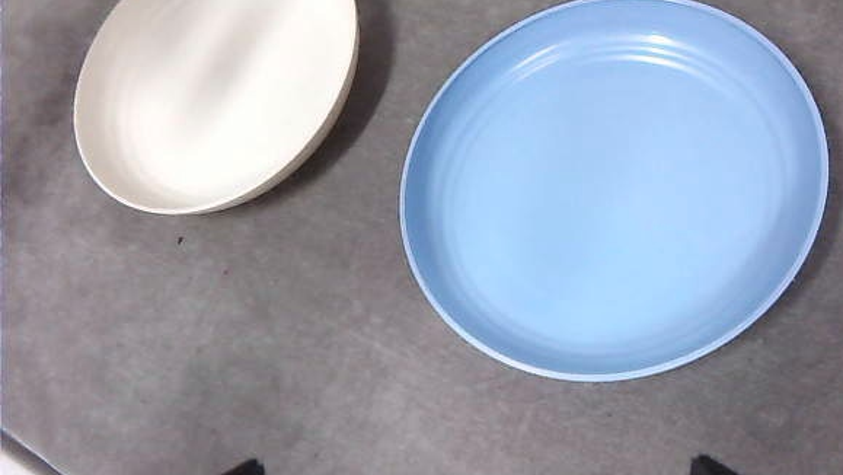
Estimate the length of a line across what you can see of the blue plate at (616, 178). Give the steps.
True span ~ 19.9 cm
Edges: (402, 187), (826, 187)
Span in the image = 826 - 402 = 424 px
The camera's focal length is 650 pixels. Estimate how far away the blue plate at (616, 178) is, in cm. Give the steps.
Depth = focal length * true span / span in the image = 650 * 19.9 / 424 = 30.5 cm
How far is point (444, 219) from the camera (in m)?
0.35
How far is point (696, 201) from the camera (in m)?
0.32
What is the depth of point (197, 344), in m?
0.38
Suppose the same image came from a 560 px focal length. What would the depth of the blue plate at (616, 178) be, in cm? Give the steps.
Depth = focal length * true span / span in the image = 560 * 19.9 / 424 = 26.3 cm
